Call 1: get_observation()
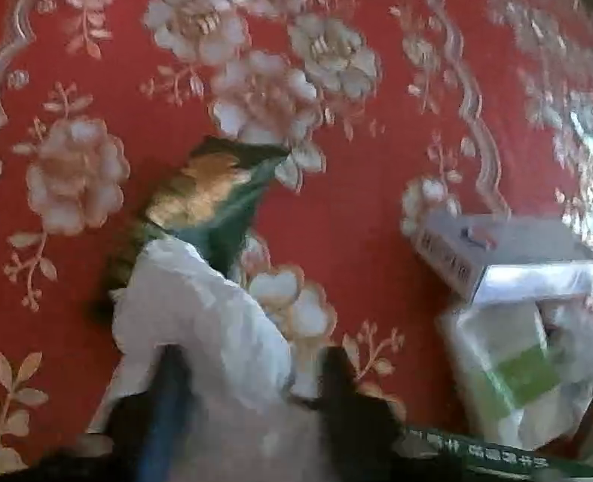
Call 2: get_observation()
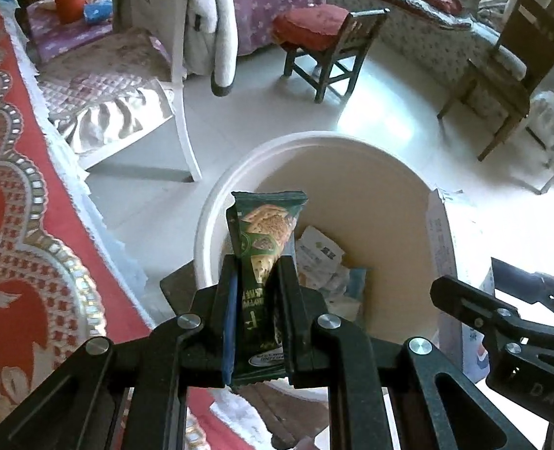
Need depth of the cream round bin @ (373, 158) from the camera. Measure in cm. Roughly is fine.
about 32 cm
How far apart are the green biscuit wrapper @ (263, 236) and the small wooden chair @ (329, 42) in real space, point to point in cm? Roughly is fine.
about 120 cm
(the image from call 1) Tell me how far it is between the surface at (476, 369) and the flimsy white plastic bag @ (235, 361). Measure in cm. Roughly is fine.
about 12 cm
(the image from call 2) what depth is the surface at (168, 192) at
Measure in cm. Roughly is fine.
about 102 cm
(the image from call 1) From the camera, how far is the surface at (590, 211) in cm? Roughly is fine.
about 28 cm
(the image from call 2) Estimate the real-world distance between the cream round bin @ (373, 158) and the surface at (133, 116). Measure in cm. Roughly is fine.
about 57 cm
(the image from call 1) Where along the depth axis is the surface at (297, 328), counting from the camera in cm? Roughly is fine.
about 18 cm
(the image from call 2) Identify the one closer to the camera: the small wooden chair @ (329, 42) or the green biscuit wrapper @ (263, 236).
the green biscuit wrapper
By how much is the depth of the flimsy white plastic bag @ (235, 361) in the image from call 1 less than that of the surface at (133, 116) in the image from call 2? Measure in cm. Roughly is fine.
51 cm
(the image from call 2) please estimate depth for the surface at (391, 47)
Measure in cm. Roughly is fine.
about 174 cm
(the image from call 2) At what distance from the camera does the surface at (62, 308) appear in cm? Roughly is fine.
about 15 cm
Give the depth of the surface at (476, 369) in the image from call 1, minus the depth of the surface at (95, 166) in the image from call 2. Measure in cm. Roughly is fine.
-82 cm
